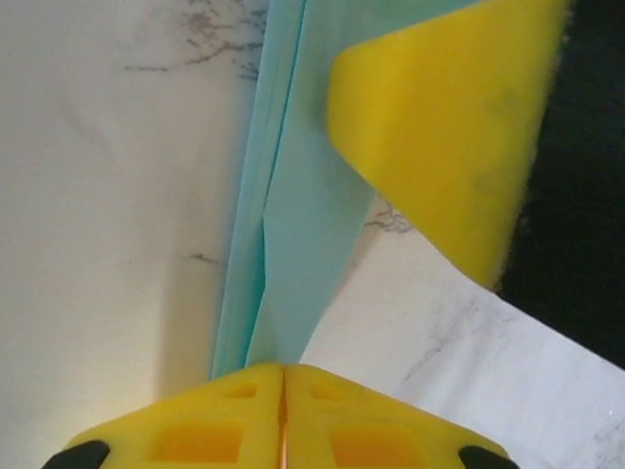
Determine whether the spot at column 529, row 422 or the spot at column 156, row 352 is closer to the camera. the spot at column 156, row 352
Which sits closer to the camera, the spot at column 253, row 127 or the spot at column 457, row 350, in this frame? the spot at column 253, row 127
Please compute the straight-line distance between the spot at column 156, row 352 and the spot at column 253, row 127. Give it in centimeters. 3.7 centimeters
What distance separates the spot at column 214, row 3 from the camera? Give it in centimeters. 7.1 centimeters
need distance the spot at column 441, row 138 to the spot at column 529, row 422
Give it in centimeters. 17.1 centimeters
